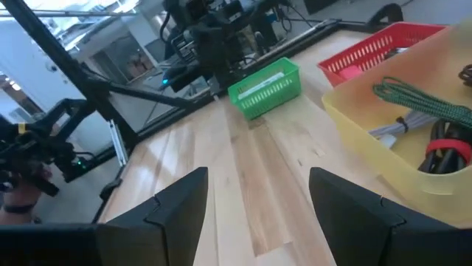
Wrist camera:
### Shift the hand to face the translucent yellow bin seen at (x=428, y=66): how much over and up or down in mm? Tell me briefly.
Move 243 millimetres right and 30 millimetres up.

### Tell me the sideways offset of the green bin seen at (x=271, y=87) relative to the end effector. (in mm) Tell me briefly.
For the green bin seen at (x=271, y=87): 56 millimetres right.

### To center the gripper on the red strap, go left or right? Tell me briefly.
That's right.

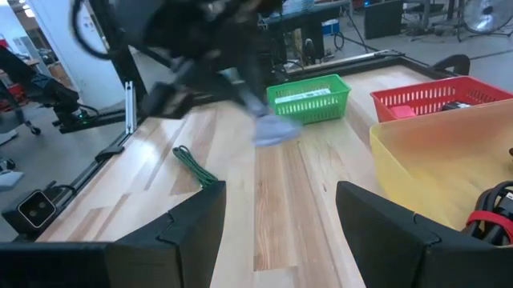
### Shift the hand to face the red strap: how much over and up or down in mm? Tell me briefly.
Move 186 millimetres right and 78 millimetres down.

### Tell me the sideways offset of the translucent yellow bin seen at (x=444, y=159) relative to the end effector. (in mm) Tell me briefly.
For the translucent yellow bin seen at (x=444, y=159): 230 millimetres right.

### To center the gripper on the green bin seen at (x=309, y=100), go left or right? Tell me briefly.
That's right.

